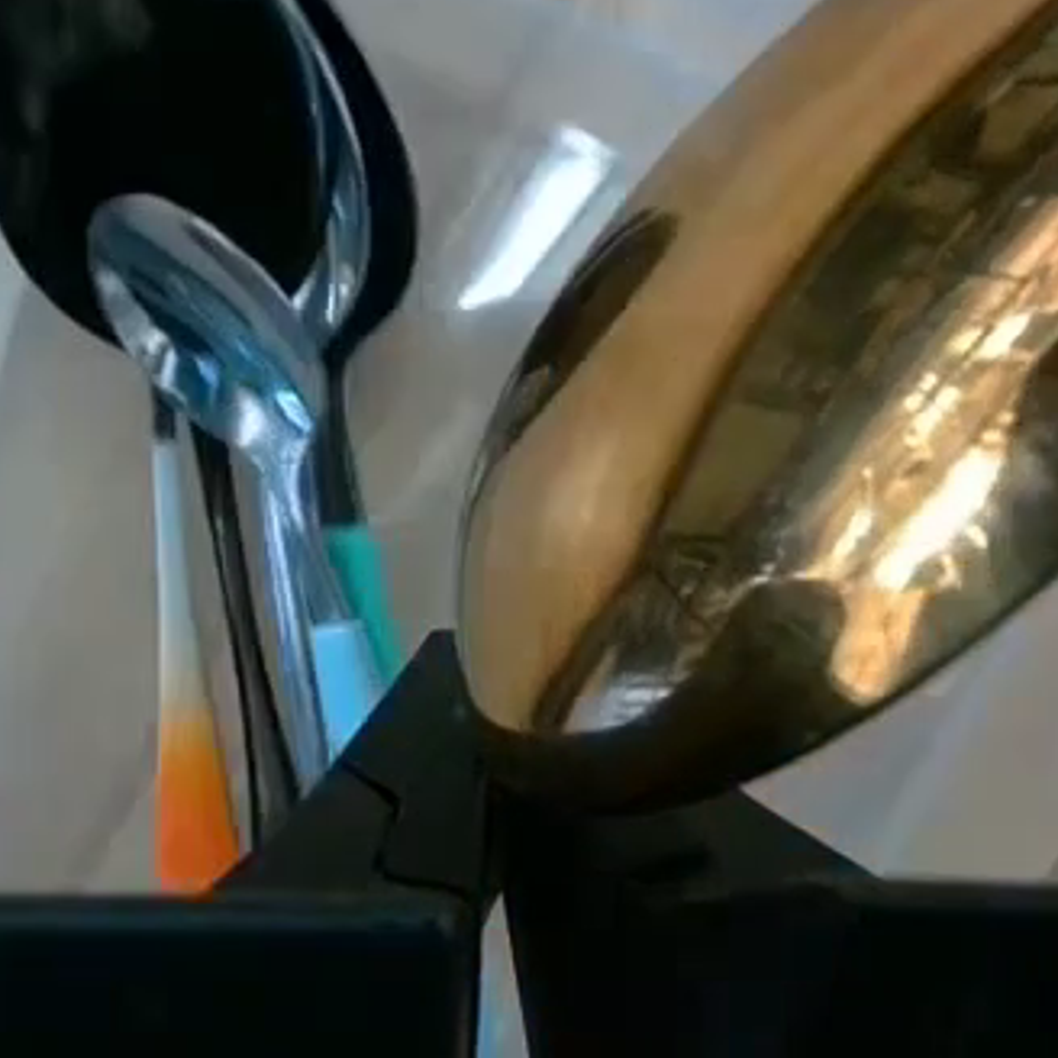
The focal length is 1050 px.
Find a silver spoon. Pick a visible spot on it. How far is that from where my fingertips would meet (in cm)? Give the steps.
Where the fingertips would meet: at (473, 670), depth ≈ 11.0 cm
Silver spoon: at (208, 327), depth ≈ 14.0 cm
Ahead = object depth − fingertip depth = 14.0 − 11.0 = 3.0 cm
Right of the fingertips ≈ -3.3 cm
Down from the fingertips ≈ -4.1 cm
Total distance = √(ahead² + right² + down²) = √(3.0² + (-3.3)² + (-4.1)²) = 6.1 cm
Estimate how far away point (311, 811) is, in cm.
6.7
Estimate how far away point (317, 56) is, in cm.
13.1
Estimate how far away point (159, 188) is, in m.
0.14
